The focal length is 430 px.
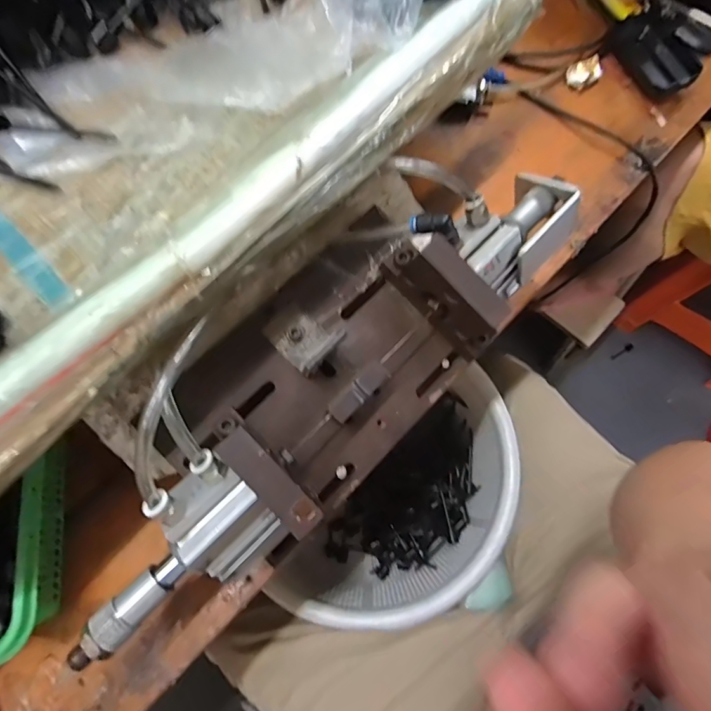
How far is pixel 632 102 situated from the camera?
46.1 centimetres

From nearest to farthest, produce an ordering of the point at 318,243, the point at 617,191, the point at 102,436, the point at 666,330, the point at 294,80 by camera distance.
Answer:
the point at 294,80 → the point at 102,436 → the point at 318,243 → the point at 617,191 → the point at 666,330

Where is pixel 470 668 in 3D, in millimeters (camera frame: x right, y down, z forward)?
(120, 327, 455)

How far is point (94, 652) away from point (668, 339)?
128.5cm

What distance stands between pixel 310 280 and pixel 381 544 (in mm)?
390

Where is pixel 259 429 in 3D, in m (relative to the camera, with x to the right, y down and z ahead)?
(-0.069, 0.053, 0.312)

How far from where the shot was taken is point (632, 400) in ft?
3.554

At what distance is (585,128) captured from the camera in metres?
0.448

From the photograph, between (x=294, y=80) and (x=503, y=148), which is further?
(x=503, y=148)

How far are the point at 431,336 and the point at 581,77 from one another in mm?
371

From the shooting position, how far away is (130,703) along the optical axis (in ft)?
0.967

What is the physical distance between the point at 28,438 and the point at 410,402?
0.780 ft

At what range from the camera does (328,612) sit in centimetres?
46.0

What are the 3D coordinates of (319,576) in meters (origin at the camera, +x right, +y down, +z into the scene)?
(-0.044, 0.276, 0.542)

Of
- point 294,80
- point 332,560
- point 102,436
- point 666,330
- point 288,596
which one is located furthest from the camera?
point 666,330

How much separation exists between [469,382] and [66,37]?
0.519 metres

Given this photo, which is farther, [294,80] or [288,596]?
[288,596]

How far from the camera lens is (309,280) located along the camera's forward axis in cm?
33.4

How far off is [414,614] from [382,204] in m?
0.418

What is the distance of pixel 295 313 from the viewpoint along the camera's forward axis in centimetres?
32.4

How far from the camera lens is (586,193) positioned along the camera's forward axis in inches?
16.54

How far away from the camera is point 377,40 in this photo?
27.4cm

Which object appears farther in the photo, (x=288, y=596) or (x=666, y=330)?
(x=666, y=330)
